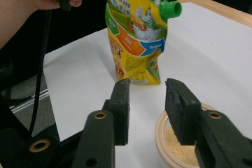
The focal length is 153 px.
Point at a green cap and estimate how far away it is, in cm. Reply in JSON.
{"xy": [170, 9], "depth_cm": 16.6}
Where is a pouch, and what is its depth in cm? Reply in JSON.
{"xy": [137, 39], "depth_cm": 22.2}
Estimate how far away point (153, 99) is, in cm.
29.7
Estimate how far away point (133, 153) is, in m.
0.241
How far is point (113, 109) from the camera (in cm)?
7.6
